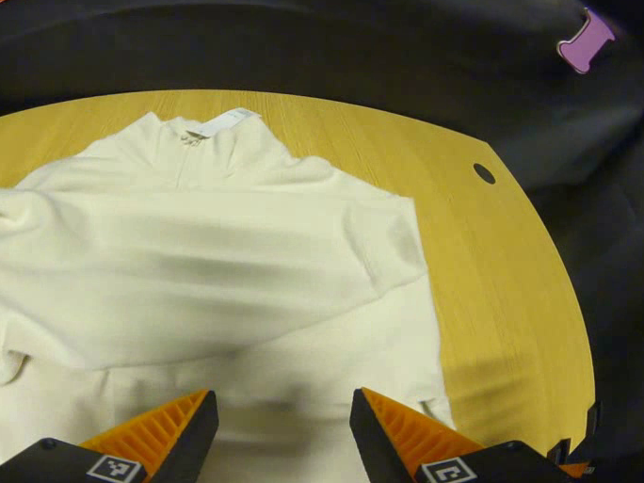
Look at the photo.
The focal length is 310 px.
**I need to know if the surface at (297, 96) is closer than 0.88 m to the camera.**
yes

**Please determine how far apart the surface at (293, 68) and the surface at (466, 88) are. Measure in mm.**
287

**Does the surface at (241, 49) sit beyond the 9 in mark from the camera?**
yes

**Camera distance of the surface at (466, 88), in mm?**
412

